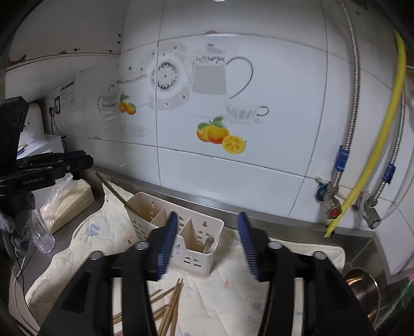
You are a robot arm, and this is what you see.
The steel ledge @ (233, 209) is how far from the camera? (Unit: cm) 35.2 cm
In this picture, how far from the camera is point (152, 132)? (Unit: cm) 34.6 cm
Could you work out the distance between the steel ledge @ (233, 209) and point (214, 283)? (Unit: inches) 7.0 in
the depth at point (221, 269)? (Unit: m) 0.324 m
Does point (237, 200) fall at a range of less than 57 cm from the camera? yep
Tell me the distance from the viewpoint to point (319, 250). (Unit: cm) 29.0 cm
